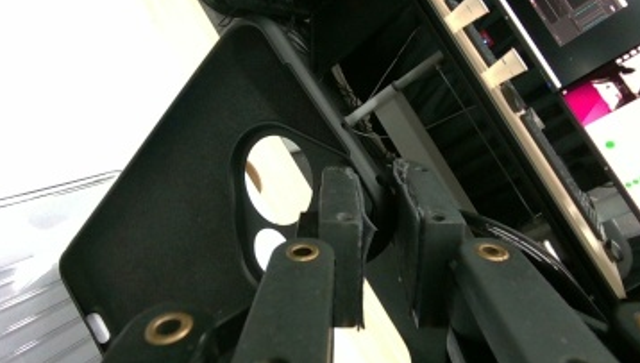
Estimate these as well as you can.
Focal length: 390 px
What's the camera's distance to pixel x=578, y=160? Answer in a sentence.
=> Seen from the camera, pixel x=578, y=160 lies at a depth of 1481 mm.
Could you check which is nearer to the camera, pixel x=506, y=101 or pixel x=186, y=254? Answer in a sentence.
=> Out of pixel x=506, y=101 and pixel x=186, y=254, closest to the camera is pixel x=186, y=254.
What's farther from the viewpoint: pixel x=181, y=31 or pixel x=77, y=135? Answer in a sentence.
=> Comparing how far pixel x=181, y=31 and pixel x=77, y=135 are from the camera, the farther is pixel x=181, y=31.
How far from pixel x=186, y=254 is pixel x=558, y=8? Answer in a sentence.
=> Taking depth into account, pixel x=558, y=8 and pixel x=186, y=254 are 1484 mm apart.
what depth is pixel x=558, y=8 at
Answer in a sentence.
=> The camera depth at pixel x=558, y=8 is 1215 mm.
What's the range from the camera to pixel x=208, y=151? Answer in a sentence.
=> Looking through the camera, pixel x=208, y=151 is about 125 mm away.
